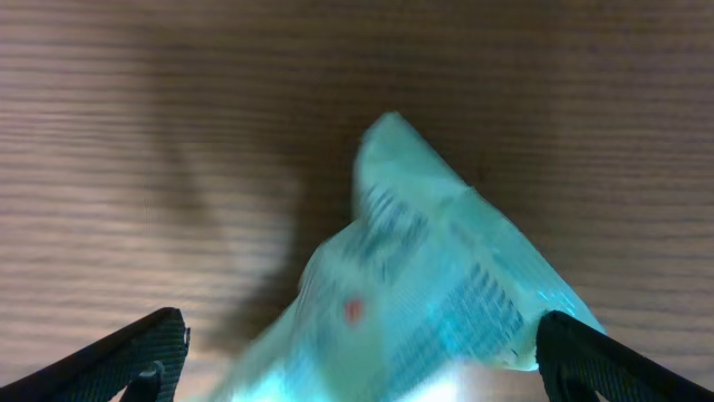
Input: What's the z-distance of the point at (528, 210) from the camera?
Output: 124mm
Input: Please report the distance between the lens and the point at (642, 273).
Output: 129mm
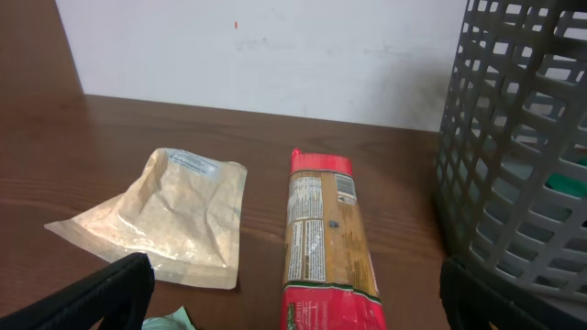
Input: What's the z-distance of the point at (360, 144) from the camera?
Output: 539mm
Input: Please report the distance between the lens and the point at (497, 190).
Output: 241mm
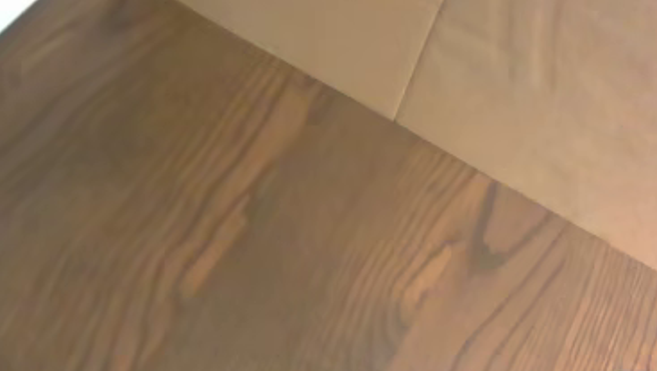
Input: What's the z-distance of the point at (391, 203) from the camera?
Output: 587mm
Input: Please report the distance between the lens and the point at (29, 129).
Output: 571mm
